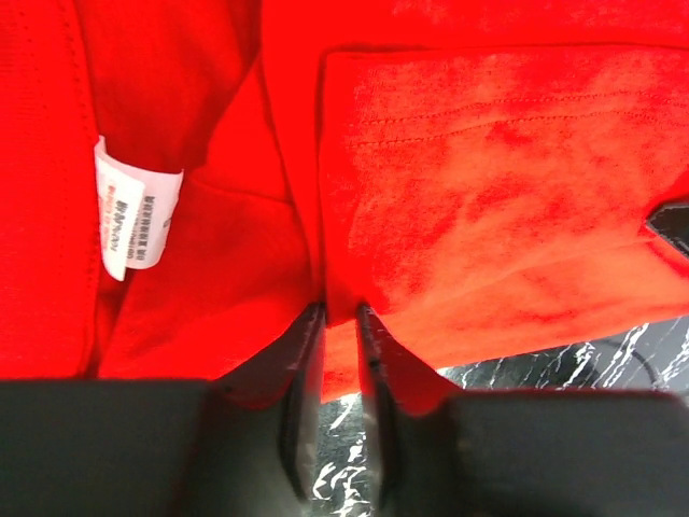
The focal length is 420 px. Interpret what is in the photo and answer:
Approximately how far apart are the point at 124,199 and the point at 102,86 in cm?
2.6

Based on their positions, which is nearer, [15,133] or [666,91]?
[15,133]

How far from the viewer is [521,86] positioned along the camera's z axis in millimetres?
125

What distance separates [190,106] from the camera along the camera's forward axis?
0.101 m

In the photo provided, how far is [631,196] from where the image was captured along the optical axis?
0.571 feet

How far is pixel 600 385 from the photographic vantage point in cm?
32.9

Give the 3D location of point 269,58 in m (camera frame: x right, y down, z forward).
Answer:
(-0.018, -0.048, 0.098)

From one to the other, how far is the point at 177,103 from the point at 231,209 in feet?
0.097

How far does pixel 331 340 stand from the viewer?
16.1 centimetres

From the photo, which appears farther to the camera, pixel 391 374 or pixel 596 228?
pixel 596 228

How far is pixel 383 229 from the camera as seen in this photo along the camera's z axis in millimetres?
133

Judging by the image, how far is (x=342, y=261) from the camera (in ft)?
0.440

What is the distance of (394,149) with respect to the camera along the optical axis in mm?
120

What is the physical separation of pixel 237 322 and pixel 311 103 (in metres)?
0.072

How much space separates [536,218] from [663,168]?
0.063m

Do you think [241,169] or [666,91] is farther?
[666,91]

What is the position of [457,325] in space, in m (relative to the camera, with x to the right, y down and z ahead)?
(0.051, 0.029, 0.194)

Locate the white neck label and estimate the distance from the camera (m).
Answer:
[135,210], 0.091 m
